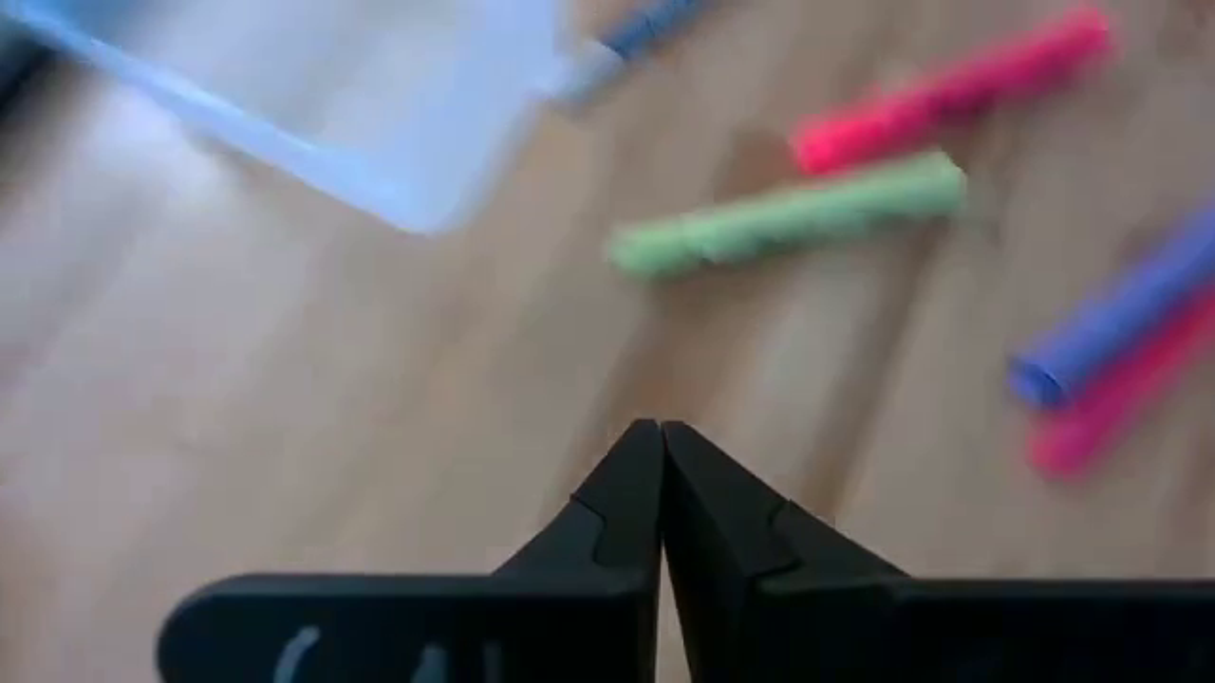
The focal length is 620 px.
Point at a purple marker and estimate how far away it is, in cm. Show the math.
Pixel: (1115, 319)
Edges: (1109, 291), (1143, 334)
Size in pixels = √((1143 - 1109)² + (334 - 291)²) = 55 px
Actual size ≈ 1.6 cm
Distance = focal length · actual size / size in pixels = 620 · 1.6 / 55 = 18.0 cm
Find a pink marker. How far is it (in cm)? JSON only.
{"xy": [1077, 429], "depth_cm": 18.8}
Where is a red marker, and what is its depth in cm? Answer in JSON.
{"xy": [1018, 69], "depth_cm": 22.3}
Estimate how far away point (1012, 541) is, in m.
0.19
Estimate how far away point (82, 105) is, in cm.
29.0
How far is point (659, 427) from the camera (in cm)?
10.3
